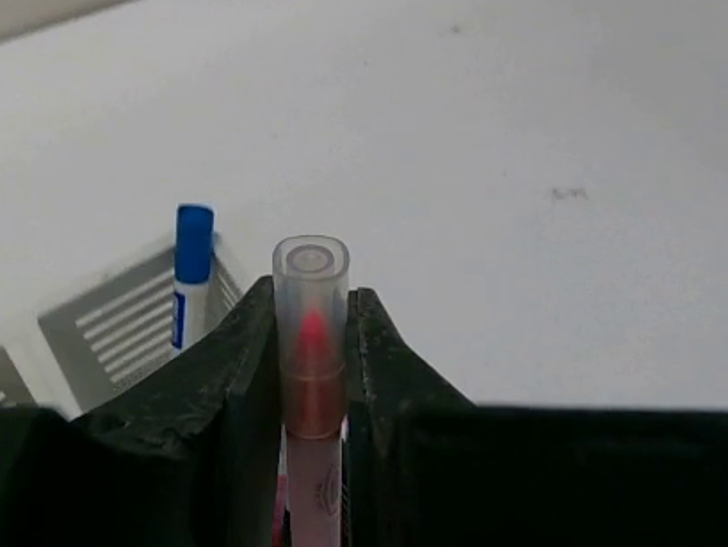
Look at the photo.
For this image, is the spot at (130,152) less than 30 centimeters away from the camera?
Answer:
no
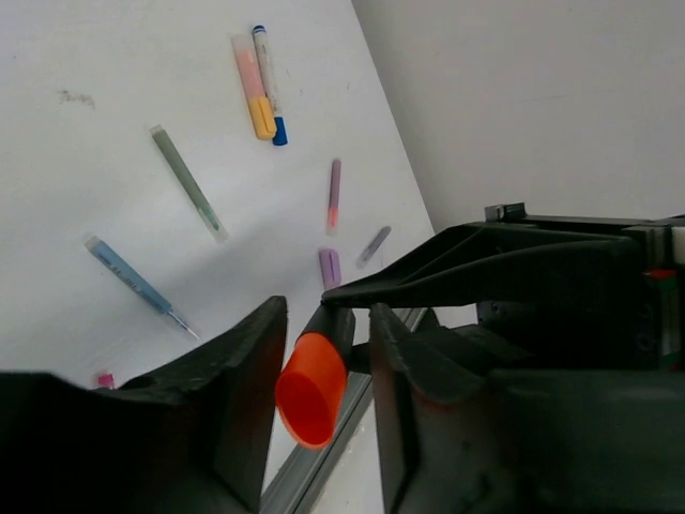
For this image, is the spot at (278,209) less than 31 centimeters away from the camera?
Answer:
no
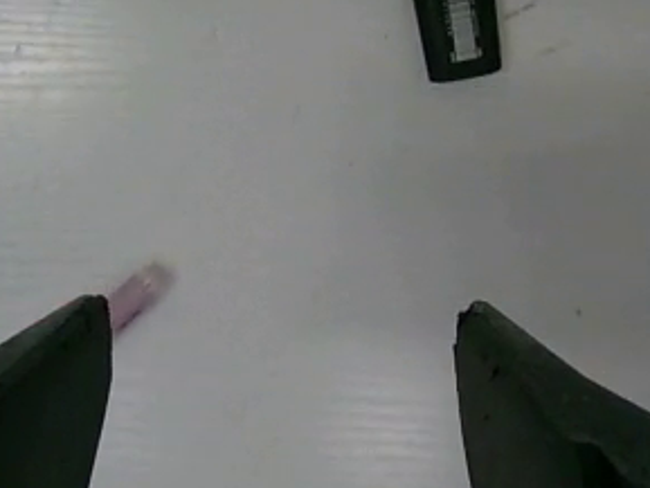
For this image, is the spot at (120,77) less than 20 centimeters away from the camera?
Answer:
no
